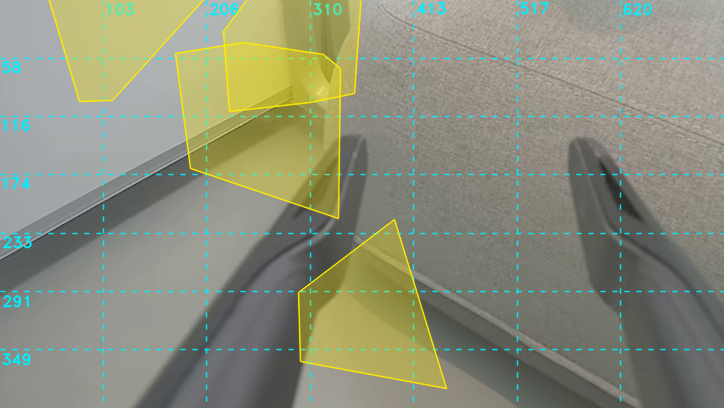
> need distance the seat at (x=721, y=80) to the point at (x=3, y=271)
70.2 cm
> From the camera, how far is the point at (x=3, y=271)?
61.1 cm
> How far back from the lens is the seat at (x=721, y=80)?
26.8 cm
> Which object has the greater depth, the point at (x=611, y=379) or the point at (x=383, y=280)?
the point at (x=383, y=280)
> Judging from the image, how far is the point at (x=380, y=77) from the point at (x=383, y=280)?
28.5 cm
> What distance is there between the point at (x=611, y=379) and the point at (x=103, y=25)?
53.9 cm
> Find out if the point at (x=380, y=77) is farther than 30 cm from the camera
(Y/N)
Y
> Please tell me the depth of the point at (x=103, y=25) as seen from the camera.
49.4 cm
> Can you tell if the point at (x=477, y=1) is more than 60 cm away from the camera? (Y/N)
N
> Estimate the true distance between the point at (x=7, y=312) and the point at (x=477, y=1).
55.0 cm
